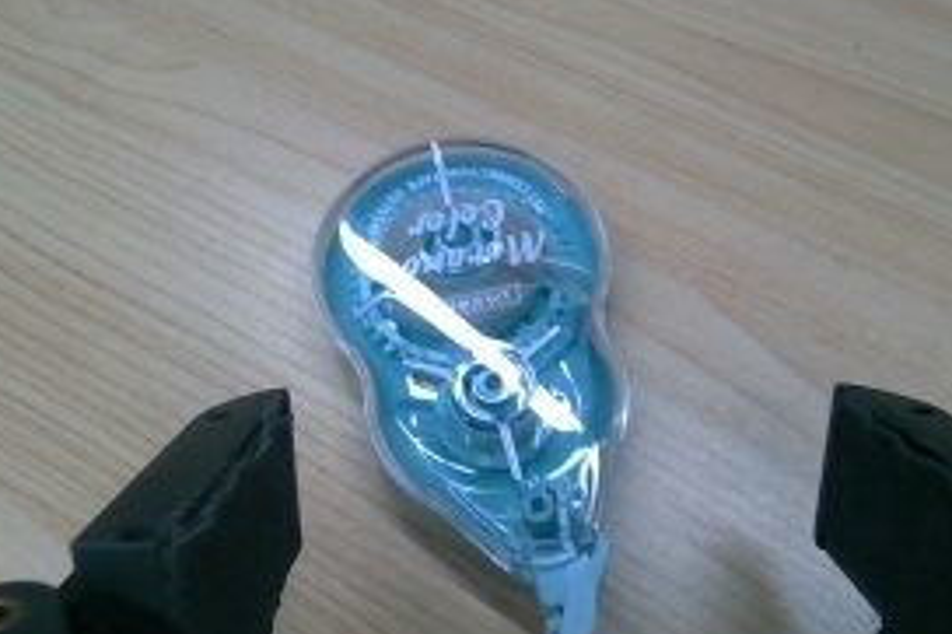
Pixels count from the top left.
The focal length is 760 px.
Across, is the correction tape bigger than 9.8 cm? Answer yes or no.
no
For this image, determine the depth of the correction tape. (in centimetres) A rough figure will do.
about 14 cm
